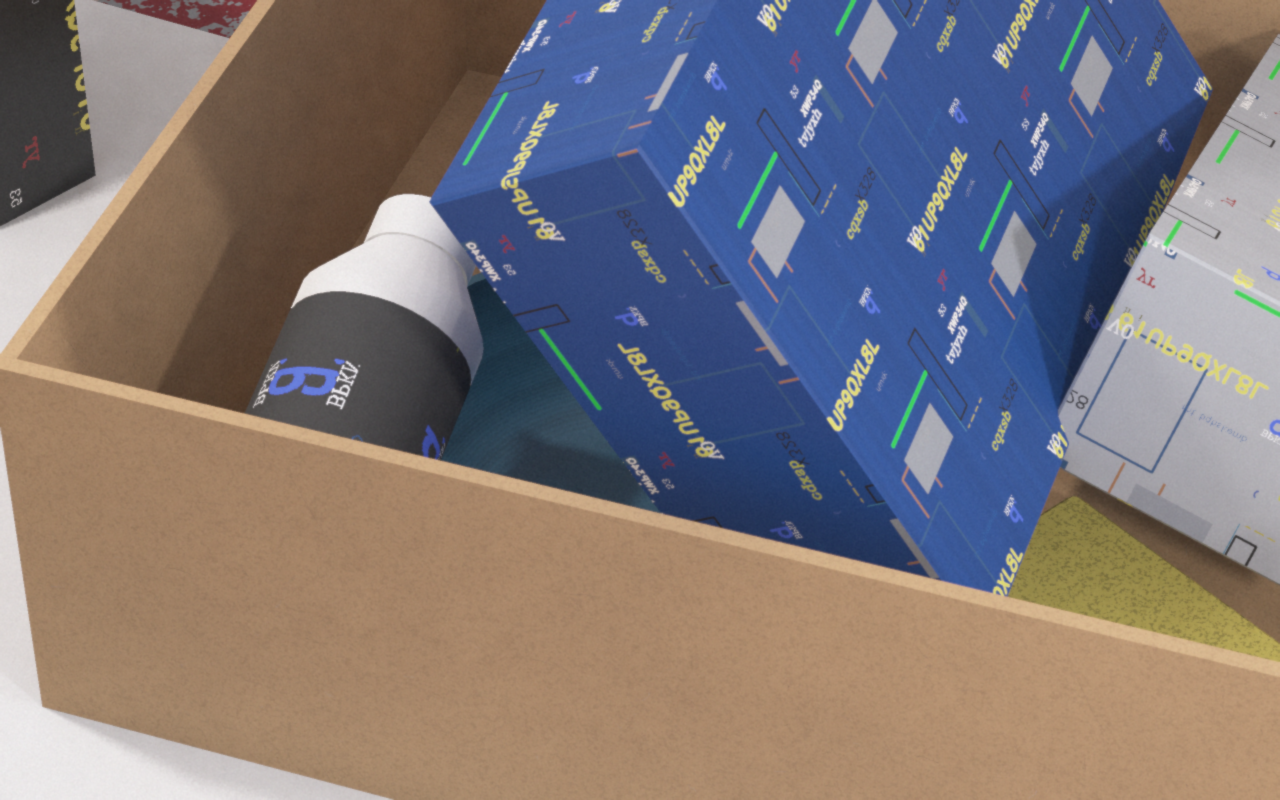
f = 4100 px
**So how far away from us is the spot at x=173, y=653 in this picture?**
About 105.6 cm.

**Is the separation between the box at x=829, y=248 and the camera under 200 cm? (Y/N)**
Y.

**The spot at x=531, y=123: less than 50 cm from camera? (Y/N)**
N.

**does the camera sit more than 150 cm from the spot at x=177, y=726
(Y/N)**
N.

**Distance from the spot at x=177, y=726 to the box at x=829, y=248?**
About 23.2 cm.

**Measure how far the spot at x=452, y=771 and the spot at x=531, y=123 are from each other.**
About 18.6 cm.

